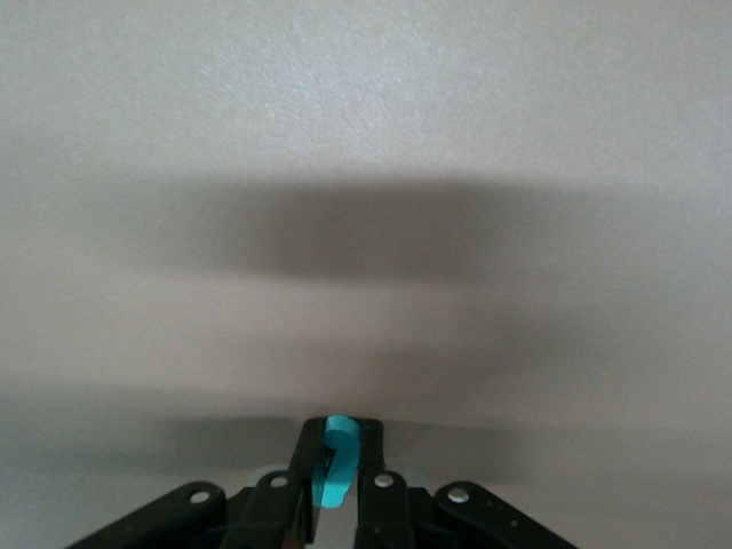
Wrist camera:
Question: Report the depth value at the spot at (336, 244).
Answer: 13.8 cm

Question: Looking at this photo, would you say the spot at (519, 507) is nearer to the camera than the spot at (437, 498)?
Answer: no

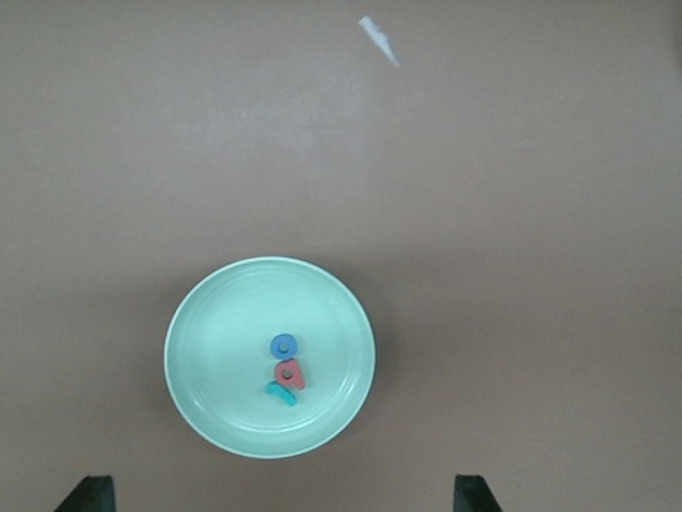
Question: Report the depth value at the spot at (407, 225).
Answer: 56.2 cm

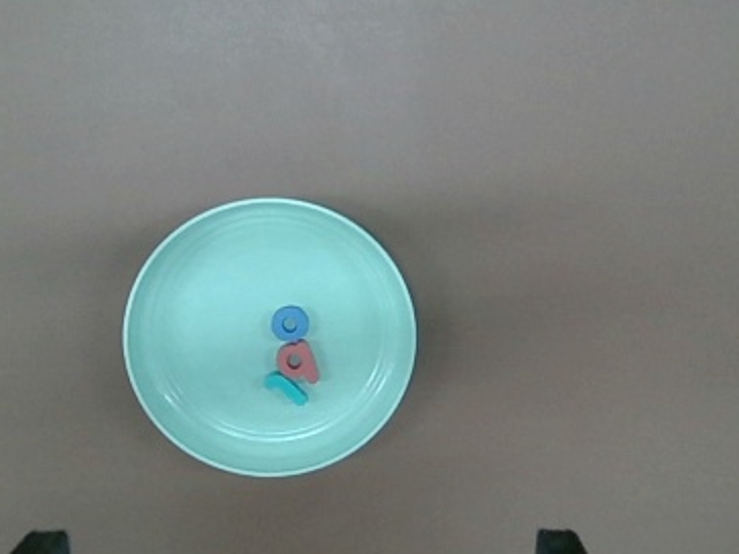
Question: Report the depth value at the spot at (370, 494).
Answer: 59.6 cm

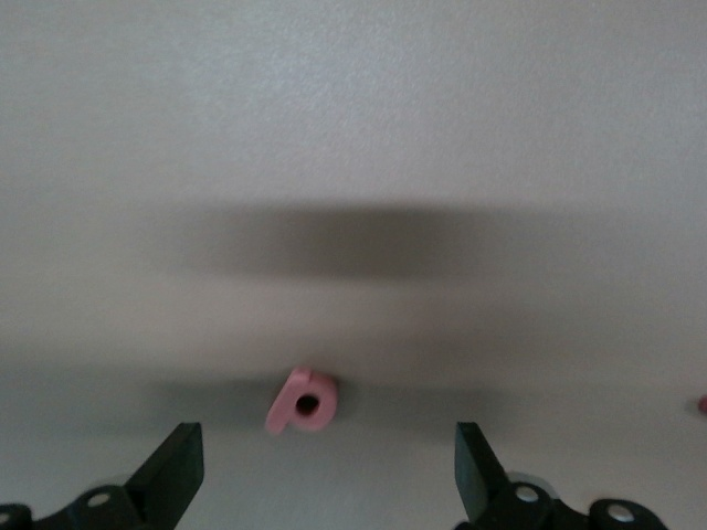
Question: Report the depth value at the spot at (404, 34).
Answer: 15.5 cm

